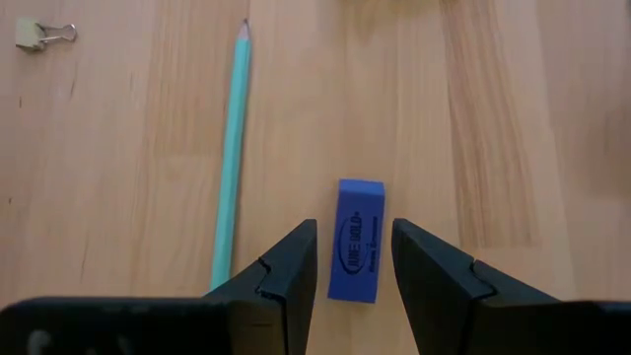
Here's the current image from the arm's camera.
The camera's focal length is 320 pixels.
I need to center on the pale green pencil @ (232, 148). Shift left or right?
Left
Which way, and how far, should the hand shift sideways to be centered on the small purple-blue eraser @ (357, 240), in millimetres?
Right by 6 mm
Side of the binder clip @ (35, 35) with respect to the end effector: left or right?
Left
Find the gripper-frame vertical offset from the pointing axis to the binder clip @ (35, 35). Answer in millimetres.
Up by 69 mm
